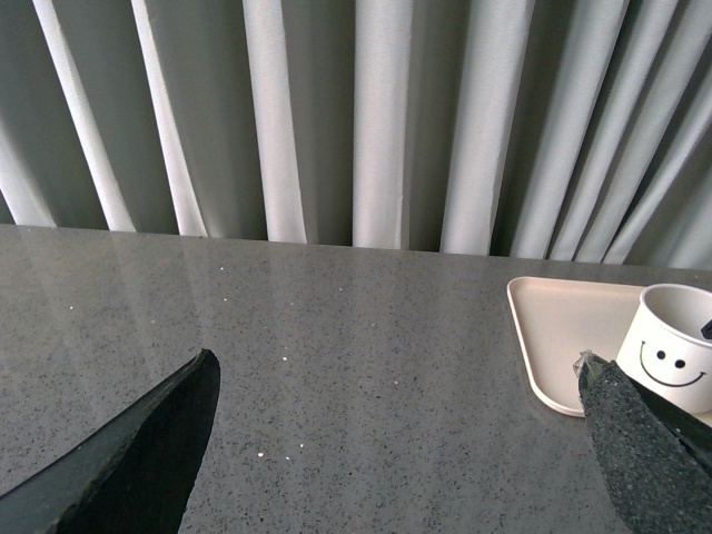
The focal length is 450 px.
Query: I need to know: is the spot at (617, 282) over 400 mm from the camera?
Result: Yep.
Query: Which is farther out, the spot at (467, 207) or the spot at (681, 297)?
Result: The spot at (467, 207).
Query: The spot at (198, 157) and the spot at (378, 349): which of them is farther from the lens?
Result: The spot at (198, 157).
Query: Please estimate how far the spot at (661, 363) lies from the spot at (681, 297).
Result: 75 mm.
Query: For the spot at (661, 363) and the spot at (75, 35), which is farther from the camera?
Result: The spot at (75, 35).
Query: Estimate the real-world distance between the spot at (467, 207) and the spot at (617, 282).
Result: 224 mm.
